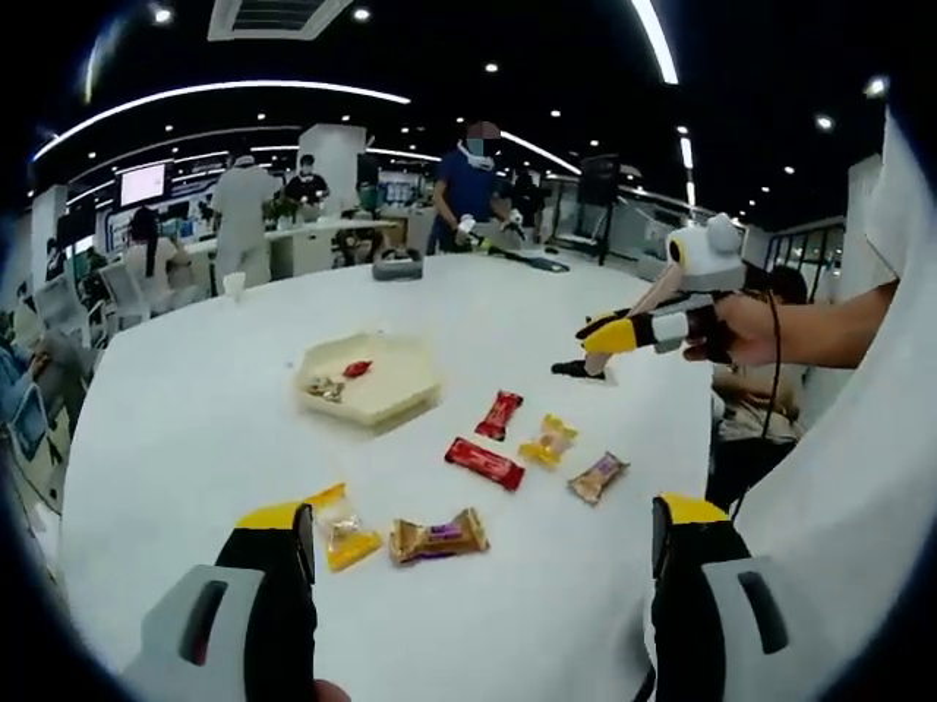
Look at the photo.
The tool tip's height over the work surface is 0.152 m.
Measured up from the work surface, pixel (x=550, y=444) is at 0.016 m.
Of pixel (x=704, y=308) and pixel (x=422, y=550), pixel (x=704, y=308) is higher.
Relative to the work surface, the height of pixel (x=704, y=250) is 0.263 m.
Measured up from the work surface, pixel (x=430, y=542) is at 0.021 m.
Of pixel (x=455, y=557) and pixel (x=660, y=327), pixel (x=455, y=557) is lower.
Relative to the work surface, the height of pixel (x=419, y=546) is 0.019 m.
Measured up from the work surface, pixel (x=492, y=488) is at 0.000 m.
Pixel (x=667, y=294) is 0.209 m above the work surface.
